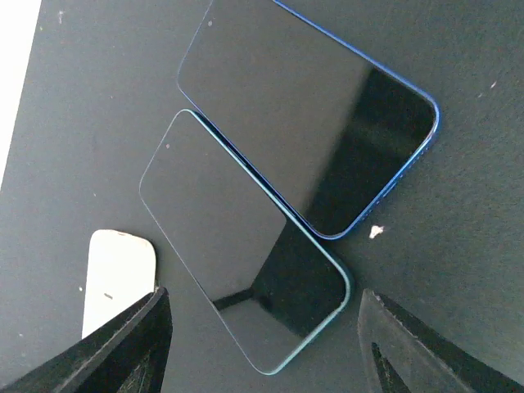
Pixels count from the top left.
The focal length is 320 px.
The gripper backs away from the teal-edged phone located at (237,254) by moving to the right.
From the jaws, the blue-edged phone located at (311,123) is off to the right as seen in the photo.
